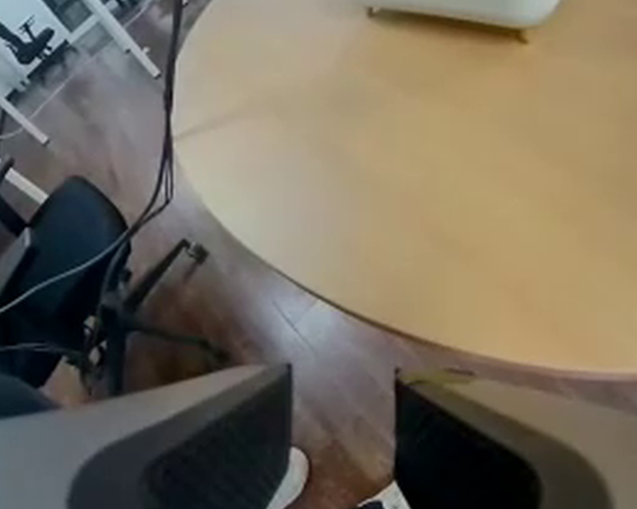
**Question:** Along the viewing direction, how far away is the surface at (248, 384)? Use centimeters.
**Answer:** It's roughly 10 centimeters from the lens.

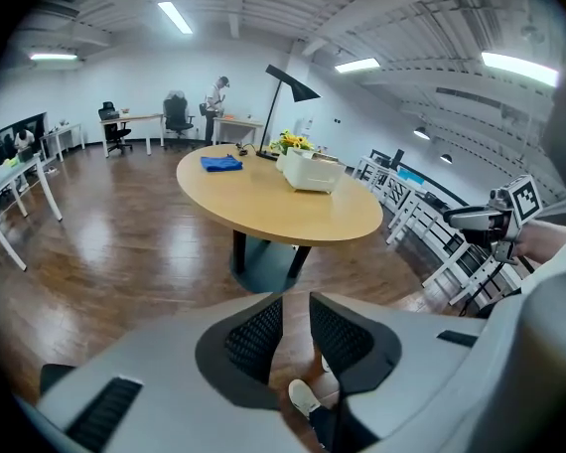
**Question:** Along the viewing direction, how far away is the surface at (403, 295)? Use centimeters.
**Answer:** It's roughly 102 centimeters from the lens.

